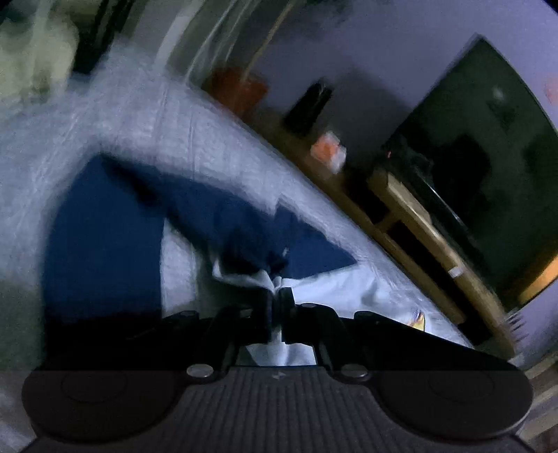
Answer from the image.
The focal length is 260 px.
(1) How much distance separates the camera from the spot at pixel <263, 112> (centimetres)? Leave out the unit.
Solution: 121.8
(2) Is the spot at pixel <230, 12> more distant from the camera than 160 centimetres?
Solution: No
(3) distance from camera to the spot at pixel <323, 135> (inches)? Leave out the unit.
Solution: 46.8
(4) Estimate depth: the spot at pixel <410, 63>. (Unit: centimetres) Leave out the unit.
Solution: 88.5
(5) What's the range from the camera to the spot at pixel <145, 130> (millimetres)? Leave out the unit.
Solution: 293
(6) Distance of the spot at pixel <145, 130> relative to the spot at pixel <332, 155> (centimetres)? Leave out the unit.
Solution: 77.7
